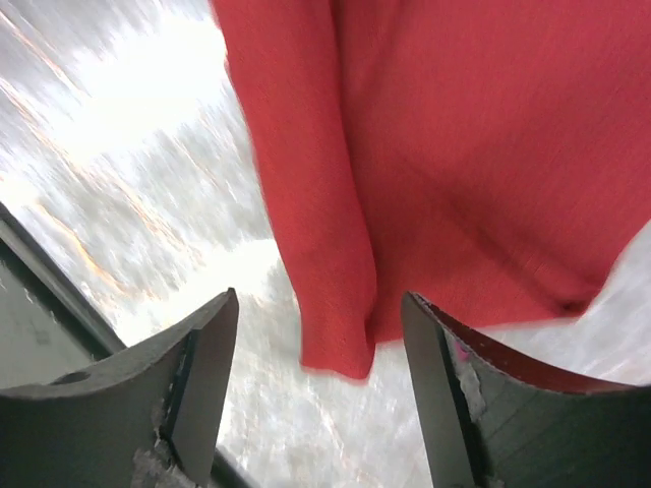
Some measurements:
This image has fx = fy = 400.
[request] Find the depth of pixel (x=149, y=44). Tell me briefly.
[reply] From where the picture was taken, pixel (x=149, y=44) is about 0.187m away.
[request] How far from the camera would you say pixel (x=472, y=419) is? Tell me briefly.
[reply] Pixel (x=472, y=419) lies at roughly 0.080m from the camera.
[request] What's the distance to pixel (x=275, y=216) from the camera position? Tell me briefly.
[reply] From where the picture was taken, pixel (x=275, y=216) is about 0.193m away.
[request] what is distance between pixel (x=472, y=419) and pixel (x=275, y=216)
Tell me briefly.
[reply] The segment joining pixel (x=472, y=419) and pixel (x=275, y=216) has a length of 0.135m.
[request] For this image, determine the depth of pixel (x=512, y=322). Tell me briefly.
[reply] In camera coordinates, pixel (x=512, y=322) has a depth of 0.235m.
